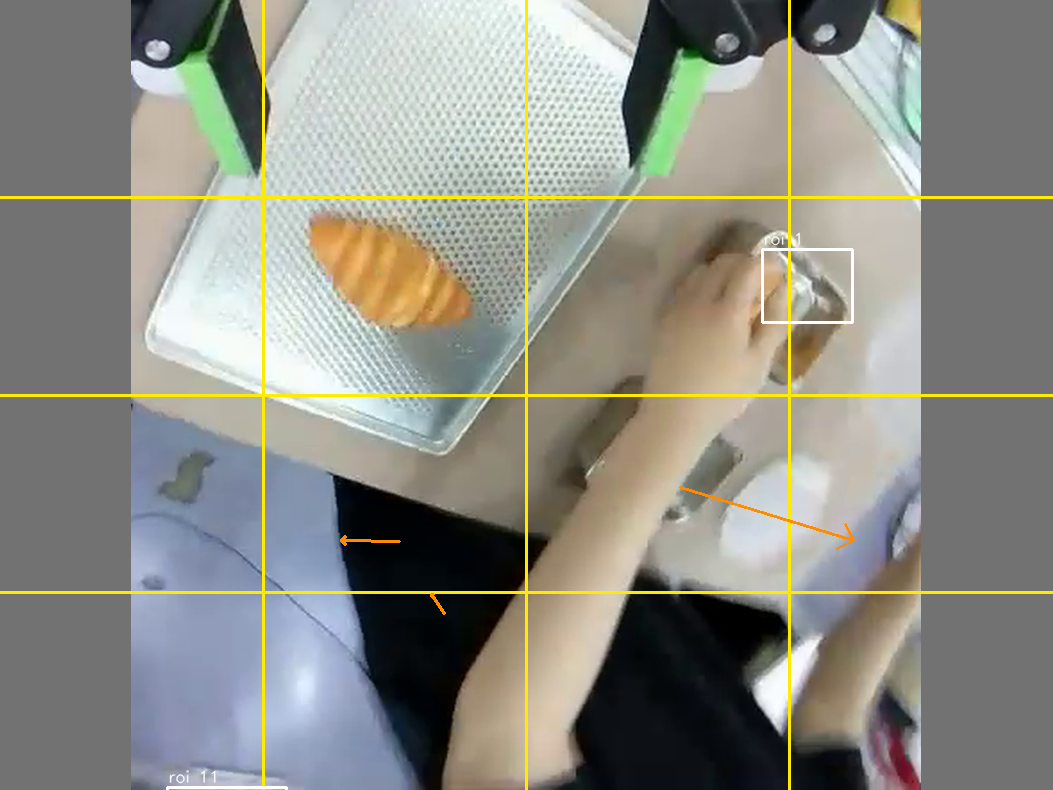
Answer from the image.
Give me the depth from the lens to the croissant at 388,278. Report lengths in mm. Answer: About 483 mm.
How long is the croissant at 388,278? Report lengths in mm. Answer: About 127 mm.
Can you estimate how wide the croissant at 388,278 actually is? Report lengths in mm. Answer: About 71 mm.
